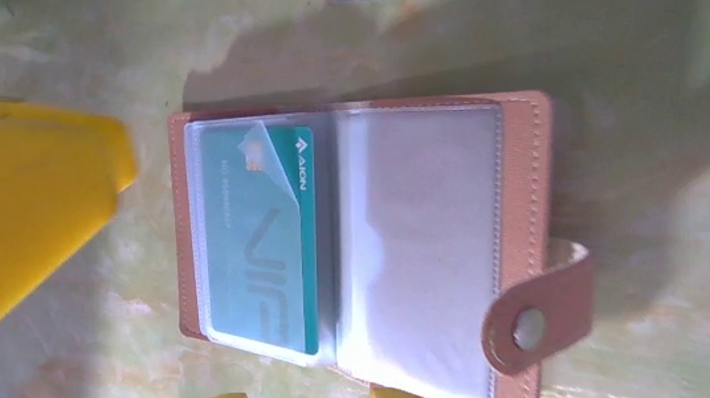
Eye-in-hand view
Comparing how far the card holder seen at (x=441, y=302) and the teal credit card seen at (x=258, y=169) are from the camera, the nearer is the card holder.
